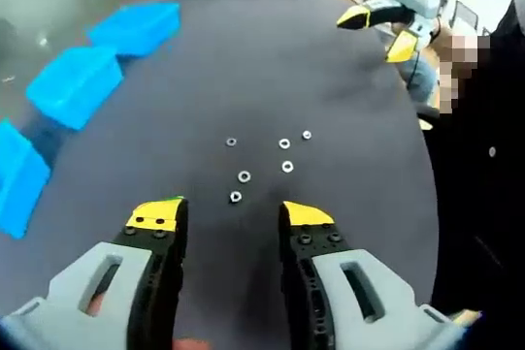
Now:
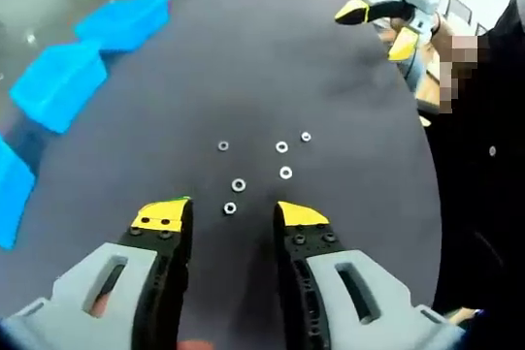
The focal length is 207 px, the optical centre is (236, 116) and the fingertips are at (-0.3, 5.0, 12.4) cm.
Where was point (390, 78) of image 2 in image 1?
[391, 81]
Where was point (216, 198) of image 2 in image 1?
[223, 188]
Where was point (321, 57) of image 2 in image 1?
[324, 62]
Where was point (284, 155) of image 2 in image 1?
[287, 151]
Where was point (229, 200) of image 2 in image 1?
[235, 189]
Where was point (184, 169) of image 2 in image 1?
[194, 163]
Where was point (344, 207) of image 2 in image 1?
[344, 203]
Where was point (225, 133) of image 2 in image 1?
[231, 131]
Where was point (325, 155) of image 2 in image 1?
[326, 153]
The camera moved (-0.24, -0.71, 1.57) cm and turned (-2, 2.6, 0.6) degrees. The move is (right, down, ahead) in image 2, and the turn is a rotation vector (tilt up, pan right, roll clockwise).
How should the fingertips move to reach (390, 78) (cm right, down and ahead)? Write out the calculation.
Same point in image 1: (391, 81)
Lens distortion: too large to triangulate
Depth by eye ≈ 22.6 cm
Right of the camera ≈ 21.7 cm
Down from the camera ≈ -5.4 cm
From the fingertips = (right, down, depth) - fingertips = (21.7, -5.4, 22.6) - (-0.3, 5.0, 12.4) = (22.0, -10.4, 10.2) cm
Between the fingers? no
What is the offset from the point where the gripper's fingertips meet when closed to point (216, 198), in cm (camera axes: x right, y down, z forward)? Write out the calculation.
Same point in image 1: (223, 188)
Lens distortion: small
With the camera's turn undone = (223, 188) rotated by (2, -2.6, -0.6) degrees = (214, 180)
Parallax in y = 180 - 198 = -18 px
Pixels from centre = 180 - 116 = 64 px
Depth = (focal length · move down - pixels from centre · move ahead) / parallax = (207 · (-0.71) - 64 · 1.57) / (-18) = (-146.97 - 100.48) / (-18) = -247.45 / (-18) = 13.7 cm
Right of the camera ≈ -1.4 cm
Down from the camera ≈ 5.8 cm
From the fingertips = (right, down, depth) - fingertips = (-1.4, 5.8, 13.7) - (-0.3, 5.0, 12.4) = (-1.1, 0.8, 1.3) cm
Between the fingers? maybe
